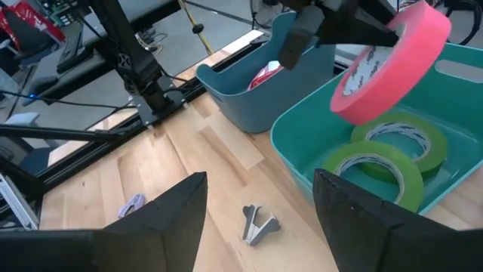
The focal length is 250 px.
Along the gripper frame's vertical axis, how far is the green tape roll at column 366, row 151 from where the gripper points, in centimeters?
Down by 7.9 centimeters.
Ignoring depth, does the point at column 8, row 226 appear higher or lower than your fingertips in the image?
Lower.
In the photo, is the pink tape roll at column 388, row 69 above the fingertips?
Yes.
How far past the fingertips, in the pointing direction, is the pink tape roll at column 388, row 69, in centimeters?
10.3 centimeters.
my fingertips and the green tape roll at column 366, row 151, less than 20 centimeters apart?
No.
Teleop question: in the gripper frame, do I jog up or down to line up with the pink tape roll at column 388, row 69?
Up.
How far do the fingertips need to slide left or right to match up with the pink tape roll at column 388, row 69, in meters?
Right by 0.107 meters.
